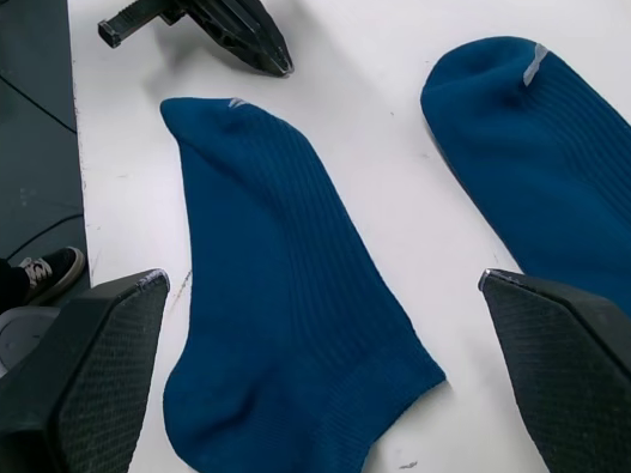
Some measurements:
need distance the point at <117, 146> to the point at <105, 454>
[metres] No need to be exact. Roughly 0.22m.
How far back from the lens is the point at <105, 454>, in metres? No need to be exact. 0.07m.
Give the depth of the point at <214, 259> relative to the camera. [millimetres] It's about 204mm away.
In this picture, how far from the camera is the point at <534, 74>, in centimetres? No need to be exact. I'd estimate 22cm.
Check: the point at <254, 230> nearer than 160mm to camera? No
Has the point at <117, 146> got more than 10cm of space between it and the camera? Yes
